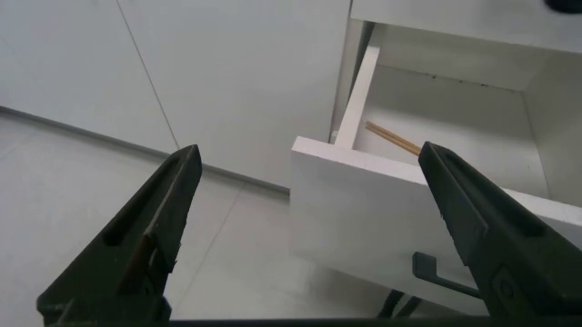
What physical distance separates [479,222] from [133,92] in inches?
27.09

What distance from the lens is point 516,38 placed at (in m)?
0.333

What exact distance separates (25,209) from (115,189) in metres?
0.232

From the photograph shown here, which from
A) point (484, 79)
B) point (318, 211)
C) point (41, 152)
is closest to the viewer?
point (318, 211)

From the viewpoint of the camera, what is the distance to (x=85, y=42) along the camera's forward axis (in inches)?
22.48

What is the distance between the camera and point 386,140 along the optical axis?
0.479 metres

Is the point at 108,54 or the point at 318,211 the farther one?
the point at 108,54

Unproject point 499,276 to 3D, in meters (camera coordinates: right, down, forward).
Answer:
(0.058, 0.030, 0.080)

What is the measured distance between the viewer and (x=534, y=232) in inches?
3.10

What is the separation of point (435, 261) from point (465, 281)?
0.151ft

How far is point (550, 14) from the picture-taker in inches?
12.12

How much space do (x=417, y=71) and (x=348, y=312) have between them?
523mm

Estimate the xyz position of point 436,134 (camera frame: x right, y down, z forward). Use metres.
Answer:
(0.246, -0.053, 0.487)

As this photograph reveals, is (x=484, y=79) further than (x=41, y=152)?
No

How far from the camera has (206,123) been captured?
2.052ft

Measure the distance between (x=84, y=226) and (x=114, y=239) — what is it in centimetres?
85.1

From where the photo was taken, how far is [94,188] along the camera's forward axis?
83.9 centimetres

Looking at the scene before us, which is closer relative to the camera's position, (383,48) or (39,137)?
(383,48)

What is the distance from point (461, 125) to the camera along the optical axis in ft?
1.642

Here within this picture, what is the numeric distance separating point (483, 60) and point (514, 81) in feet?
0.243

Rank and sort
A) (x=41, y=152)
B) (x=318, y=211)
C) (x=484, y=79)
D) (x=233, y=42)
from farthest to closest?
(x=41, y=152) > (x=484, y=79) > (x=233, y=42) > (x=318, y=211)

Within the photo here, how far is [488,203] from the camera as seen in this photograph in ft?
0.299

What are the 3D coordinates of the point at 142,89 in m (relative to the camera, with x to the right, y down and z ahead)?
(-0.298, -0.160, 0.616)
